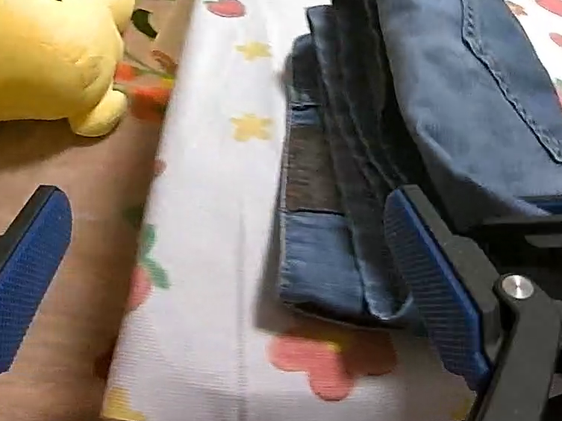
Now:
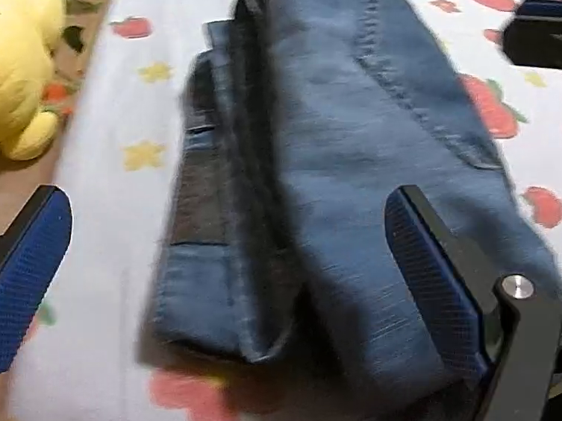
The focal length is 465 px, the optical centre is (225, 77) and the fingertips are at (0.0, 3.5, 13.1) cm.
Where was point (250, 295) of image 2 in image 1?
[371, 261]
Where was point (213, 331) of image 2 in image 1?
[339, 294]
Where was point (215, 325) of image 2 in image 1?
[340, 288]
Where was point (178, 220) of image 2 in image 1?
[290, 190]
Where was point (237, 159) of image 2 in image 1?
[344, 136]
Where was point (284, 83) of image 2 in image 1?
[401, 59]
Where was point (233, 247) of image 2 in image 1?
[348, 216]
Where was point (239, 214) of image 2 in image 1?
[352, 186]
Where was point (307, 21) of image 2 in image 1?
[417, 0]
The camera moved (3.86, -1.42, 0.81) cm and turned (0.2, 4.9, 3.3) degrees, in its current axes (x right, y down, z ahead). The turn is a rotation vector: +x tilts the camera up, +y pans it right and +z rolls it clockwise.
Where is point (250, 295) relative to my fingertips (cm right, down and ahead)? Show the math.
Match in image 1: (371, 261)
Lens distortion: too large to triangulate
Depth ~ 16.7 cm
Right of the camera ~ 1.0 cm
Down from the camera ~ 8.5 cm
Offset = (right, down, depth) - fingertips = (1.0, 8.5, 16.7) - (0.0, 3.5, 13.1) = (1.0, 5.0, 3.6) cm
Between the fingers? no
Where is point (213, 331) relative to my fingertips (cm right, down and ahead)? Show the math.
Match in image 1: (339, 294)
Lens distortion: too large to triangulate
Depth ~ 15.7 cm
Right of the camera ~ -0.5 cm
Down from the camera ~ 9.6 cm
Offset = (right, down, depth) - fingertips = (-0.5, 9.6, 15.7) - (0.0, 3.5, 13.1) = (-0.5, 6.1, 2.6) cm
Between the fingers? no
